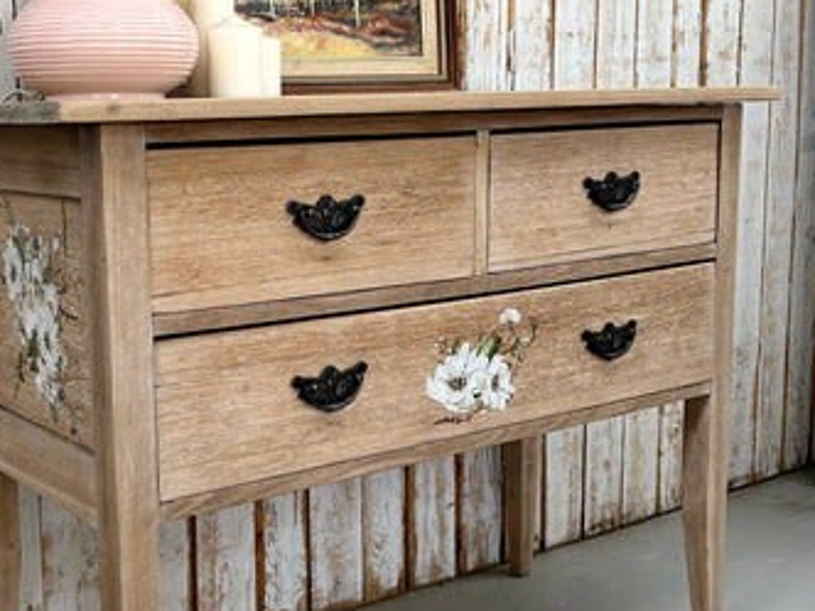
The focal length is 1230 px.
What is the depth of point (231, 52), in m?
1.530
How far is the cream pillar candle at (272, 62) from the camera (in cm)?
162.4
